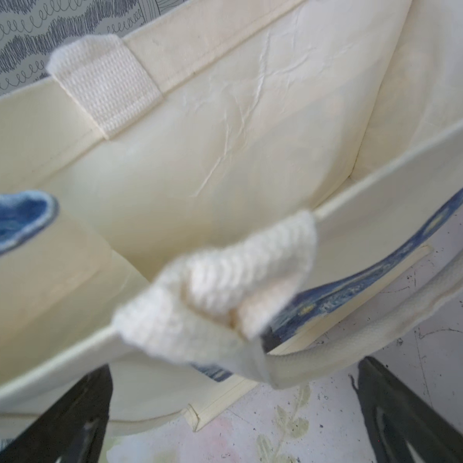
What move do the gripper fingers need, in their own frame, to reach the ribbed white fastener strip located at (95, 68)? No need to be exact. Use a full sentence.
=> Reaching the ribbed white fastener strip located at (95, 68) means the fingers travel 0.06 metres to the left, 0.09 metres up and 0.06 metres forward.
